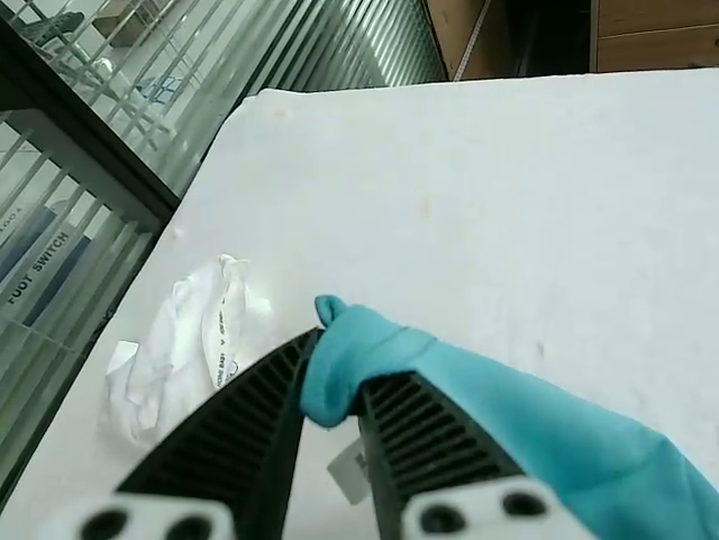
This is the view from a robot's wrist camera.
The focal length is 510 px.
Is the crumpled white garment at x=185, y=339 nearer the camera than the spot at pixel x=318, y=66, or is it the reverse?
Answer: crumpled white garment at x=185, y=339
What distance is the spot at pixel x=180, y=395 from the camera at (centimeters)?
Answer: 37.4
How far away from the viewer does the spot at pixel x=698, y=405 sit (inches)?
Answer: 12.0
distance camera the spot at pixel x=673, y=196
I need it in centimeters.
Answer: 38.4
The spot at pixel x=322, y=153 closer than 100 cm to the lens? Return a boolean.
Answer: True
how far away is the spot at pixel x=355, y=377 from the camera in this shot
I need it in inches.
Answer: 4.6
